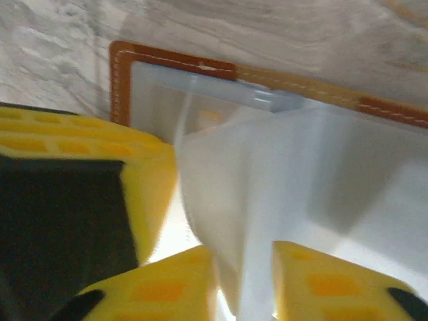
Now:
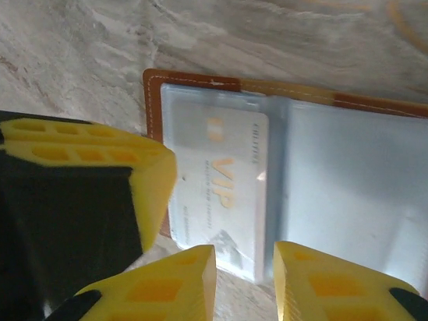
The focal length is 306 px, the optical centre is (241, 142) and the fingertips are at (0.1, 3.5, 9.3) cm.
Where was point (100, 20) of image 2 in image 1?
[23, 0]
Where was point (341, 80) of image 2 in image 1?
[311, 58]
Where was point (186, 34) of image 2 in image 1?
[126, 12]
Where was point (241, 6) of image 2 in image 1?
out of view
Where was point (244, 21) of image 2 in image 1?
out of view
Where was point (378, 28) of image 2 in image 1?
out of view
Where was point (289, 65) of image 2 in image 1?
[250, 44]
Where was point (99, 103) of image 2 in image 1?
[31, 100]
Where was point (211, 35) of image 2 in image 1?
[156, 11]
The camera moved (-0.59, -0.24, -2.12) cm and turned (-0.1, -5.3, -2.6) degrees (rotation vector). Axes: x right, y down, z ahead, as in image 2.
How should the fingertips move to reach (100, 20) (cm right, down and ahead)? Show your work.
Same point in image 1: (23, 0)
Lens distortion: small
Corrected for the turn = (23, 0) rotated by (0.1, 5.3, 2.6) degrees = (69, -1)
Disparity in x = 69 - 100 = -31 px
Pixels from centre = 69 - 241 = -172 px
Depth = (focal length * move right - pixels from centre * move ahead) / disparity = (306 * (-0.59) - (-172) * (-2.12)) / (-31) = (-180.54 - 364.64) / (-31) = -545.18 / (-31) = 17.6 cm
Right of the camera = (x - centre x) * depth / focal length = (100 - 241) * 17.6 / 306 = -8.1 cm
Down from the camera = (y - centre y) * depth / focal length = (20 - 142) * 17.6 / 306 = -7.0 cm
From the fingertips = (right, down, depth) - fingertips = (-8.1, -7.0, 17.6) - (0.1, 3.5, 9.3) = (-8.2, -10.5, 8.3) cm
Would closing now pinch that exact spot? no
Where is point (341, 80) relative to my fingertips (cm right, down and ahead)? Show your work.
Same point in image 1: (311, 58)
Lens distortion: small
Corrected for the turn = (311, 58) rotated by (0.1, 5.3, 2.6) degrees = (345, 59)
Disparity in y = 59 - 80 = -21 px
Pixels from centre = 59 - 142 = -83 px
Depth = (focal length * move down - pixels from centre * move ahead) / disparity = (306 * (-0.24) - (-83) * (-2.12)) / (-21) = (-73.44 - 175.96) / (-21) = -249.4 / (-21) = 11.9 cm
Right of the camera = (x - centre x) * depth / focal length = (341 - 241) * 11.9 / 306 = 3.9 cm
Down from the camera = (y - centre y) * depth / focal length = (80 - 142) * 11.9 / 306 = -2.4 cm
From the fingertips = (right, down, depth) - fingertips = (3.9, -2.4, 11.9) - (0.1, 3.5, 9.3) = (3.8, -5.9, 2.6) cm
Would closing now pinch that exact spot? no
